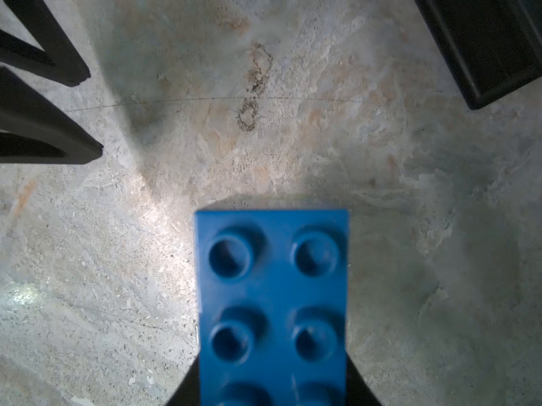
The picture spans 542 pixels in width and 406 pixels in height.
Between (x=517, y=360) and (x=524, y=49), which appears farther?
(x=517, y=360)

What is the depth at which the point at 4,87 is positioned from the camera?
72 millimetres

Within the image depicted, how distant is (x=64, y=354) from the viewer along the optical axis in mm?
153

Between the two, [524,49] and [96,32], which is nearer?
[524,49]

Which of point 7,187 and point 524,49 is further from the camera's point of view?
point 7,187

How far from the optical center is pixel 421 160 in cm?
14.4

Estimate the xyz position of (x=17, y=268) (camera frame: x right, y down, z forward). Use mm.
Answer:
(-173, 41, 153)

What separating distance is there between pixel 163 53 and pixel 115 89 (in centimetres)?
3.9

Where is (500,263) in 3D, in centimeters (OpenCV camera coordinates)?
(14.1, 3.5, 14.3)

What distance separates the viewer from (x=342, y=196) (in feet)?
0.477

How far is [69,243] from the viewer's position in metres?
0.152

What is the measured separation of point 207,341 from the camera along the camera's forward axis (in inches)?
2.21

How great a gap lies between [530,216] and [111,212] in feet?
0.867

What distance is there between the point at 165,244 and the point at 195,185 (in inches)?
1.62

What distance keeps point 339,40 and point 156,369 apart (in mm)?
231

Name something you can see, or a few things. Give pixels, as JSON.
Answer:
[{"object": "dark-blue brick", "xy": [270, 298]}]

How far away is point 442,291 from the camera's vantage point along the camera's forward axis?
0.144 m

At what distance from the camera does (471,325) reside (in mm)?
144
